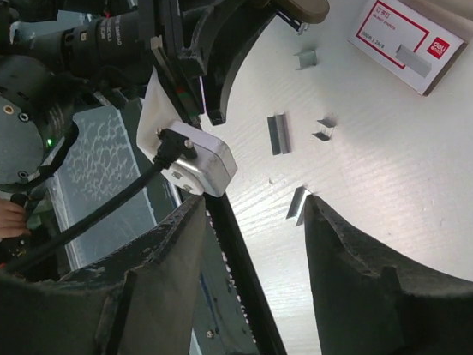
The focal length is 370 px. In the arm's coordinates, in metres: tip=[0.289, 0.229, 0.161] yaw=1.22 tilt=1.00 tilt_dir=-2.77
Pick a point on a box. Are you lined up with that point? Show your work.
Box: pixel (415, 48)
Going straight down, the gripper lands at: (412, 152)
Error right in the image ≈ 0.001 m
Error up in the image ≈ 0.069 m
Image right, in the arm's axes = (cos(yaw), sin(yaw)) = (cos(1.22), sin(1.22)) = (0.344, 0.939)
Image up, in the arm's axes = (-sin(yaw), cos(yaw)) = (-0.939, 0.344)
Move = error right × image right + error up × image up = 0.001 × (0.344, 0.939) + 0.069 × (-0.939, 0.344) = (-0.064, 0.025) m
Goal = tip + move = (0.289, 0.229) + (-0.064, 0.025) = (0.225, 0.254) m
Distance to move = √((-0.064)² + 0.025²) = 0.069 m
Lined up (within 0.02 m)? 0.069 ≥ 0.02, so no
